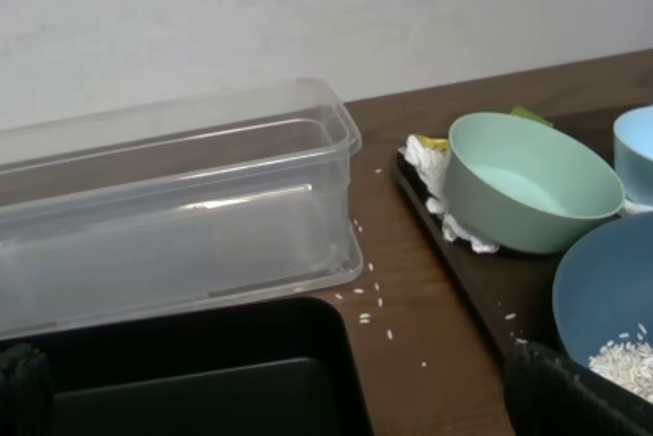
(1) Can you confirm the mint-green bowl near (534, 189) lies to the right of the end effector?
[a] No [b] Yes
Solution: b
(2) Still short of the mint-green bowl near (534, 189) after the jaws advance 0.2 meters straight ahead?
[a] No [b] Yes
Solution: b
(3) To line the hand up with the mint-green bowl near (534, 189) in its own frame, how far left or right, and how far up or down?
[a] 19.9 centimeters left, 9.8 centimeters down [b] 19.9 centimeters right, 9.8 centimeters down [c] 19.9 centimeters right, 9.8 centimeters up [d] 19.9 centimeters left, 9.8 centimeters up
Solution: b
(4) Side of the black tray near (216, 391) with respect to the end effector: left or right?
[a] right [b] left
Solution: b
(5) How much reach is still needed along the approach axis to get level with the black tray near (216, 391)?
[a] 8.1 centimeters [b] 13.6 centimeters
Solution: b
